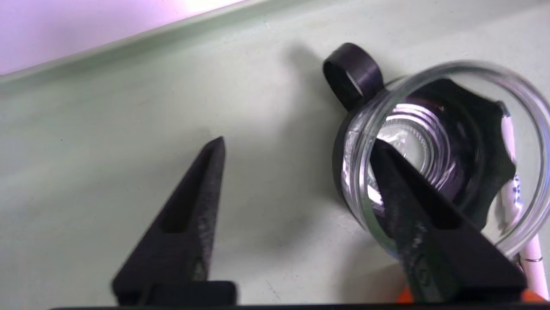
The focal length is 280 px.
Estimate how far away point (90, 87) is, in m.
0.137
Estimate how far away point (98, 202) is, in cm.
14.2
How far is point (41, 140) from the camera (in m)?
0.138
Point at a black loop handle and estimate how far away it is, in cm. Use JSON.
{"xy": [352, 72], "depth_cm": 12.4}
